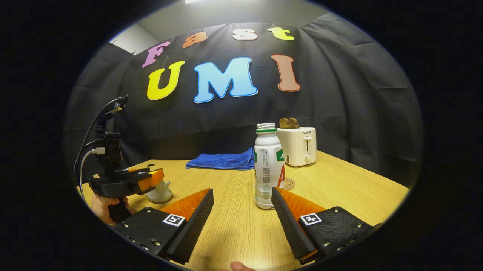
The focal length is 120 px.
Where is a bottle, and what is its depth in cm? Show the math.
Position in the image: (269, 151)
Edges: (254, 166), (284, 165)
Size in the image = √((284 - 254)² + (166 - 165)²) = 30 px
Physical size ≈ 5.3 cm
Depth = focal length × physical size / size in the image = 120 × 5.3 / 30 = 21.2 cm
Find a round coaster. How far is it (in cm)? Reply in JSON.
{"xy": [289, 183], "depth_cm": 30.8}
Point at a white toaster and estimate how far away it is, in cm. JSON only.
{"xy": [297, 138], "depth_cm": 41.7}
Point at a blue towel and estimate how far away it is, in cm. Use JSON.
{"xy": [230, 161], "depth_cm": 53.3}
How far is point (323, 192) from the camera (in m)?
0.227
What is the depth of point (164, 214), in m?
0.063
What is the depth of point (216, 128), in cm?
64.1
